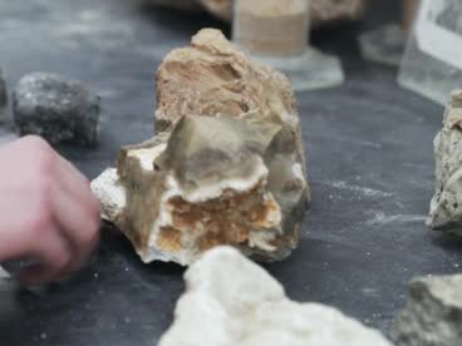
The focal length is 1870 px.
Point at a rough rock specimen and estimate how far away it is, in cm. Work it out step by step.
Position in the image: (212, 161)
Opposite edges: (175, 261), (250, 60)
Span in pixels = √((250 − 175)² + (261 − 60)²) = 215 px
True span ≈ 13.9 cm
Depth = focal length × true span ÷ span in pixels = 1870 × 13.9 ÷ 215 = 120.9 cm
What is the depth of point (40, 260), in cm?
114.9
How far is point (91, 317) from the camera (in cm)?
115.5
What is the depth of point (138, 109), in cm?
160.6
